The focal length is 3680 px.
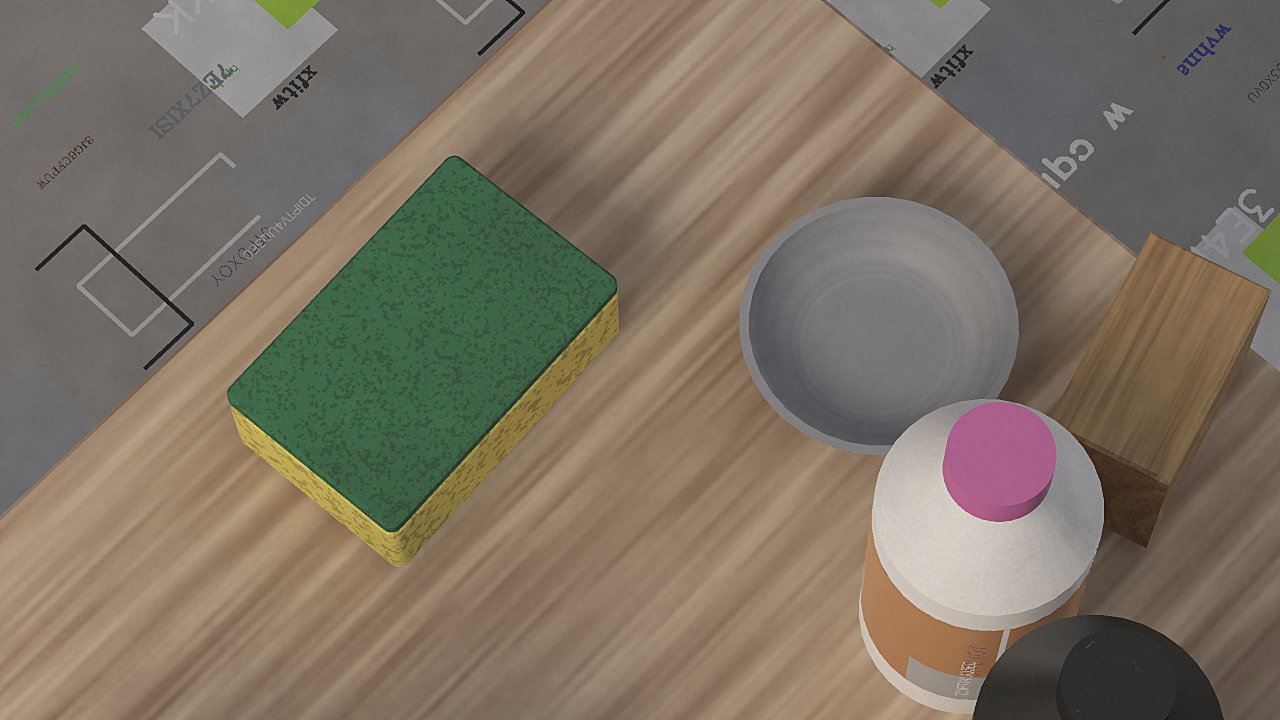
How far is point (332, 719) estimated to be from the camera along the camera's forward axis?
111.1 centimetres

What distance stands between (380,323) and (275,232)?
3.009 ft

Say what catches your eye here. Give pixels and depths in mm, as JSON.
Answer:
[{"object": "sponge", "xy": [425, 360], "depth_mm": 1113}, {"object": "bowl", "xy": [875, 321], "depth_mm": 1153}]

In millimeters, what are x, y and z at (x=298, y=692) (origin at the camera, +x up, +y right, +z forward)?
(-101, -103, 1114)

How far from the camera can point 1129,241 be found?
6.618ft

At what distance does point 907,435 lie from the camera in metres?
1.04

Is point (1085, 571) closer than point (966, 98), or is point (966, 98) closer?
point (1085, 571)

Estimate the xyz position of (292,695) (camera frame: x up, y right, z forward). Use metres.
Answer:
(-0.102, -0.105, 1.114)

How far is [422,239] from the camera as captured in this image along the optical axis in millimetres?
1128

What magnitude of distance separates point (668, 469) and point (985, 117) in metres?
0.94

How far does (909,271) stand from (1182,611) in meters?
0.14

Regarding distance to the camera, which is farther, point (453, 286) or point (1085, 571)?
point (453, 286)

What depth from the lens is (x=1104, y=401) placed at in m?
1.08

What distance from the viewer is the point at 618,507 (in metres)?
1.14

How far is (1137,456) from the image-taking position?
3.536ft

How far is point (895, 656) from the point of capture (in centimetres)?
108.8

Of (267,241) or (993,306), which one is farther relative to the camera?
(267,241)

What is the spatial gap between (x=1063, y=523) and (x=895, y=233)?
0.555 ft
